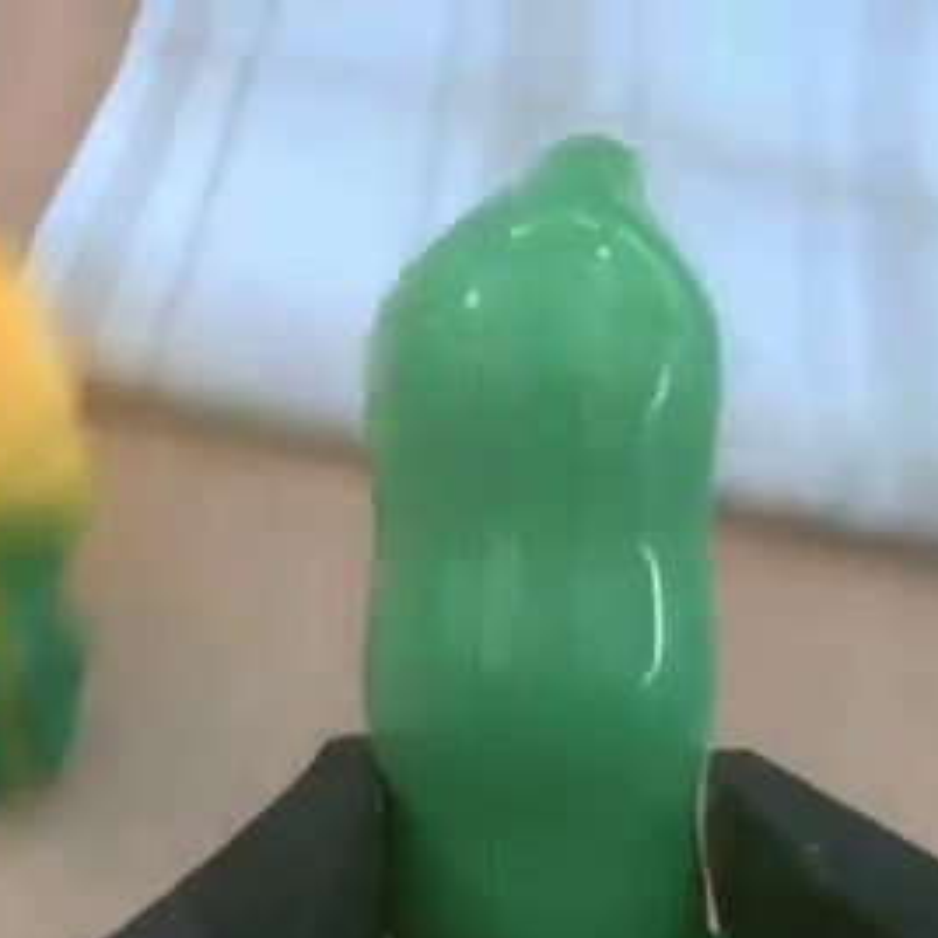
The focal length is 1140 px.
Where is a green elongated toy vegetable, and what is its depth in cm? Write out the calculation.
Pixel: (544, 337)
Edges: (368, 624), (708, 622)
Span in pixels = sqrt((708 - 368)**2 + (624 - 622)**2) = 340 px
Actual span ~ 2.9 cm
Distance from the camera = focal length * actual span / span in pixels = 1140 * 2.9 / 340 = 9.7 cm
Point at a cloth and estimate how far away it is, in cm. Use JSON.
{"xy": [894, 141], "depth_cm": 25.0}
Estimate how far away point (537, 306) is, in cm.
9.0
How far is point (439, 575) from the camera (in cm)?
9.4
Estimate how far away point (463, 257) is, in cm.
9.5
